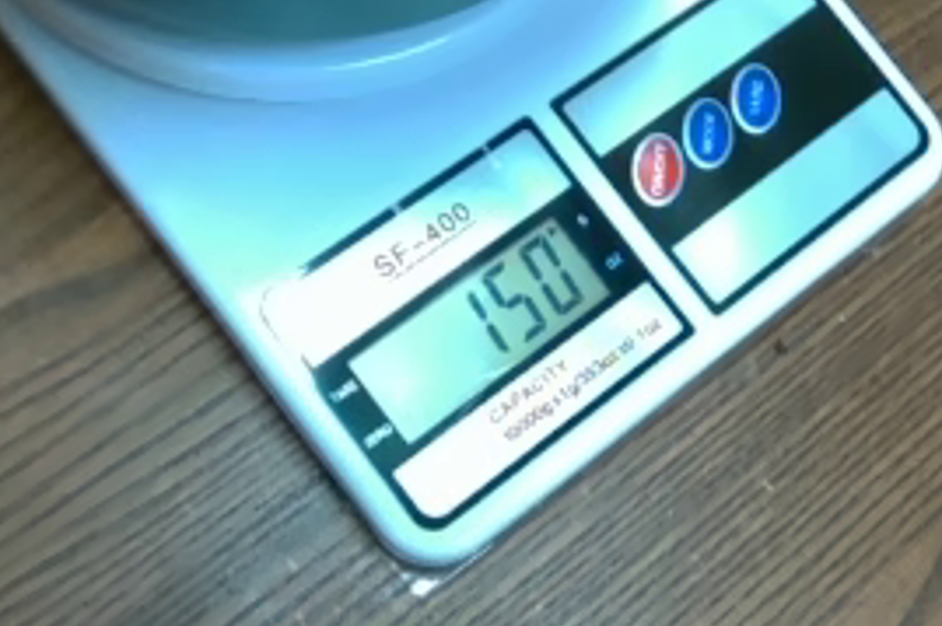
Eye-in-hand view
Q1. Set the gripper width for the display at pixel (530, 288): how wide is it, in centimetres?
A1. 2.0

